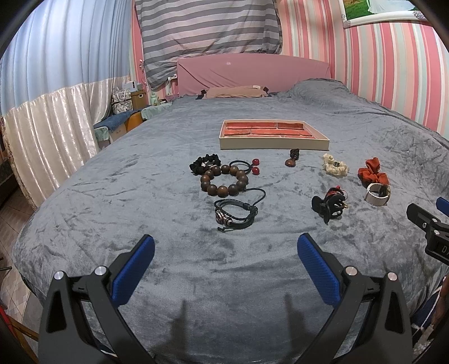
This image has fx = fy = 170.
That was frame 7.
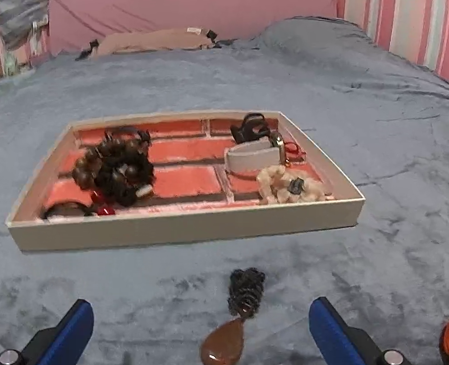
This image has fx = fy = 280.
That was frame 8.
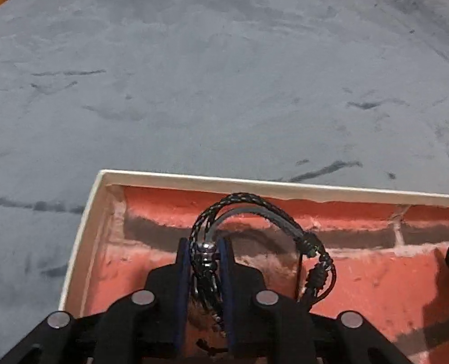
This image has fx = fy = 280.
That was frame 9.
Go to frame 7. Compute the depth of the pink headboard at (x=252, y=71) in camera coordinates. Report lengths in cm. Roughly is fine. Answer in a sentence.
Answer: The distance from the camera to the pink headboard at (x=252, y=71) is 177 centimetres.
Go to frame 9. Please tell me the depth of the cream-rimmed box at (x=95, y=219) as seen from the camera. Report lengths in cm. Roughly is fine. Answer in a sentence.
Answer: The distance from the camera to the cream-rimmed box at (x=95, y=219) is 14 centimetres.
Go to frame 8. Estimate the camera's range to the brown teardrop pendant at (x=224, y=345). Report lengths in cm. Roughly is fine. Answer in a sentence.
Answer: From the lens, the brown teardrop pendant at (x=224, y=345) is about 15 centimetres away.
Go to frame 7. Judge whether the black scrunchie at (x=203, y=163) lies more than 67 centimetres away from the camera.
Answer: no
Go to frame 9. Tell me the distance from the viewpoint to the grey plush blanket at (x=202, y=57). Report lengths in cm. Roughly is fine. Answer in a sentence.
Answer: Seen from the camera, the grey plush blanket at (x=202, y=57) lies at a depth of 29 centimetres.
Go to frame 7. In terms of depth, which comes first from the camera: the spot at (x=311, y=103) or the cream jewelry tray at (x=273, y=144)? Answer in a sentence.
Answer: Depth-wise, of the spot at (x=311, y=103) and the cream jewelry tray at (x=273, y=144), the nearer is the cream jewelry tray at (x=273, y=144).
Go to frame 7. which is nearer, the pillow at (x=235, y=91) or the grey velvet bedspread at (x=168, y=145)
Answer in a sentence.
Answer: Of the grey velvet bedspread at (x=168, y=145) and the pillow at (x=235, y=91), the one nearer the lens is the grey velvet bedspread.
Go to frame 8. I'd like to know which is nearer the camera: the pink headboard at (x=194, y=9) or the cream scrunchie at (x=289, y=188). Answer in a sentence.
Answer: Between the cream scrunchie at (x=289, y=188) and the pink headboard at (x=194, y=9), the nearer to the camera turns out to be the cream scrunchie.
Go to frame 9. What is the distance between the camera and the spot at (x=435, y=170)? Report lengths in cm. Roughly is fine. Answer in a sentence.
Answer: The distance from the camera to the spot at (x=435, y=170) is 23 centimetres.
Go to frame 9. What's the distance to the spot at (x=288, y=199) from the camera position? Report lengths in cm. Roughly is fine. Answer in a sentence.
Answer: The distance from the camera to the spot at (x=288, y=199) is 17 centimetres.
